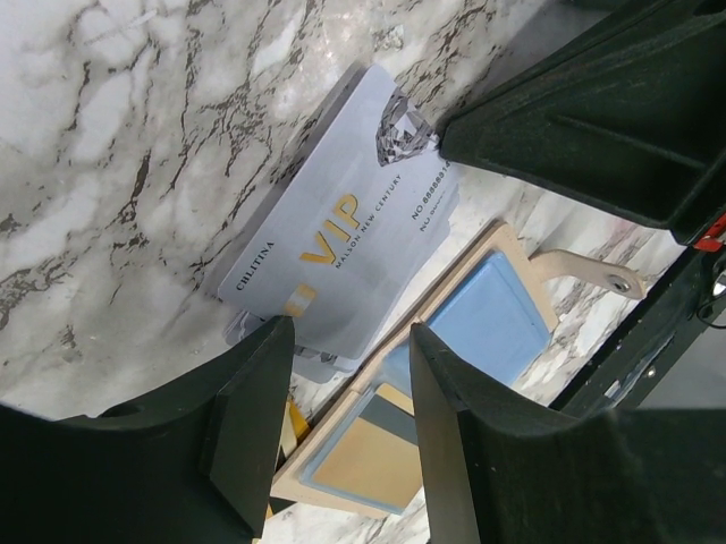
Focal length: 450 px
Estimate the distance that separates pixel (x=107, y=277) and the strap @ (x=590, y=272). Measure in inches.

Approximately 7.9 inches.

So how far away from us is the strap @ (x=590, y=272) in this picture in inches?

Approximately 8.3 inches.

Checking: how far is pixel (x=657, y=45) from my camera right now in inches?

Approximately 4.7 inches.

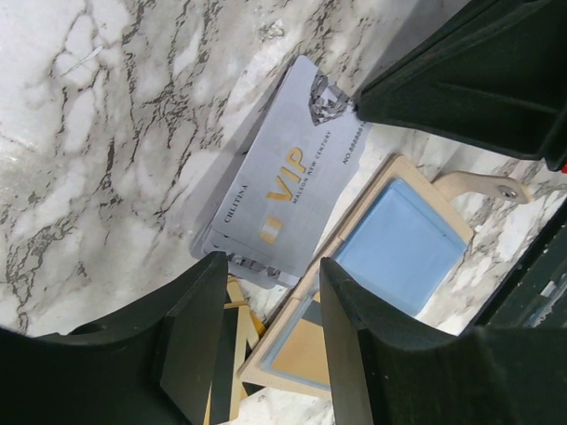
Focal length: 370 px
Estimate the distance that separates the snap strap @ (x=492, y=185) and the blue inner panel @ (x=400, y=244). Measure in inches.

Approximately 2.4 inches.

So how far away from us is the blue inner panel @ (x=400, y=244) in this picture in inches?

Approximately 8.7 inches.

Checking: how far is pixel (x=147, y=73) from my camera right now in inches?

Approximately 5.5 inches.

